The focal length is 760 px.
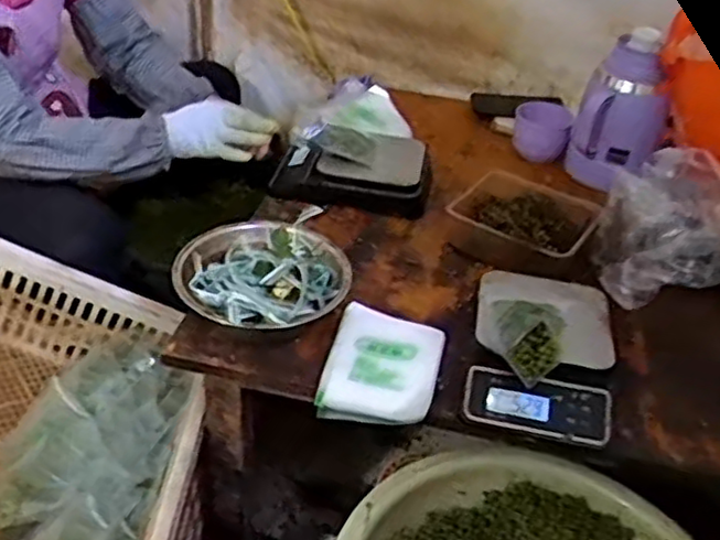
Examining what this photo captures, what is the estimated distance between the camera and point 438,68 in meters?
1.408

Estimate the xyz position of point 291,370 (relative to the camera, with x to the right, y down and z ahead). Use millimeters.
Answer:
(-74, 109, 820)

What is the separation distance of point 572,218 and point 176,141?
21.18 inches

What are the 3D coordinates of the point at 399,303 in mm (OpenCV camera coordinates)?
(48, 40, 913)

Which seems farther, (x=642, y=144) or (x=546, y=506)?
(x=642, y=144)

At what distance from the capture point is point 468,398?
30.22 inches

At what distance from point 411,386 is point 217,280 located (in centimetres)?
23.5

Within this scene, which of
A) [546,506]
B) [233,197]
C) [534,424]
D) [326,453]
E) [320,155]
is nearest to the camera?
[534,424]

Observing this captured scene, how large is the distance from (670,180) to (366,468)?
2.133 ft

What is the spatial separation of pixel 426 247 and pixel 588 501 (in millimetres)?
373

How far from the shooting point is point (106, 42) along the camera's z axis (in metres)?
1.229

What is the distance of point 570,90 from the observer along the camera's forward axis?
5.378 feet

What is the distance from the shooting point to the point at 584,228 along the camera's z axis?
1.009 m

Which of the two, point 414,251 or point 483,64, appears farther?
point 483,64

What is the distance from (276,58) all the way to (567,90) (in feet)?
2.130

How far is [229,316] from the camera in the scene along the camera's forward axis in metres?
0.780

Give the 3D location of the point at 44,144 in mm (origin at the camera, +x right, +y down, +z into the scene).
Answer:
(-396, -157, 960)

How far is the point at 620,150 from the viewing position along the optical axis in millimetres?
1129

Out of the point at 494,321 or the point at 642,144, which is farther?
the point at 642,144

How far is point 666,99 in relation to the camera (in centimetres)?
109.1

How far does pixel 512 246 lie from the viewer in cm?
96.5

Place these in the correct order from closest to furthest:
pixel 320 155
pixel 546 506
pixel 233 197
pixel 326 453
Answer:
pixel 546 506 < pixel 320 155 < pixel 326 453 < pixel 233 197

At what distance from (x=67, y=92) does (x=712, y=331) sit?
1.040 meters
